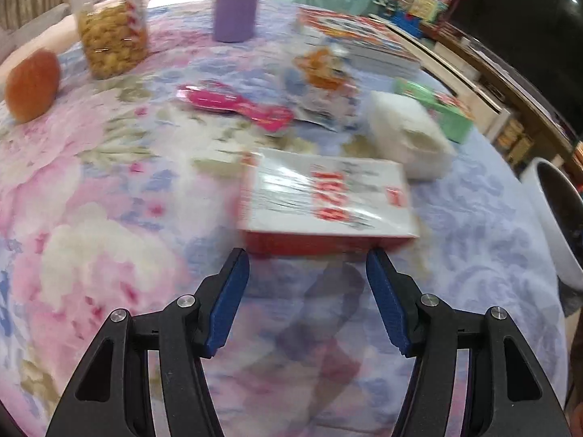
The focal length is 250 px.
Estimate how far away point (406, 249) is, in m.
0.150
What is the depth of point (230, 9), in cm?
24.8
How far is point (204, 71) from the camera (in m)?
0.231
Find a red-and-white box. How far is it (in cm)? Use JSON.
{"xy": [302, 204], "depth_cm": 11.5}
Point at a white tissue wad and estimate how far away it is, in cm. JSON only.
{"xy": [396, 119], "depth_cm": 17.8}
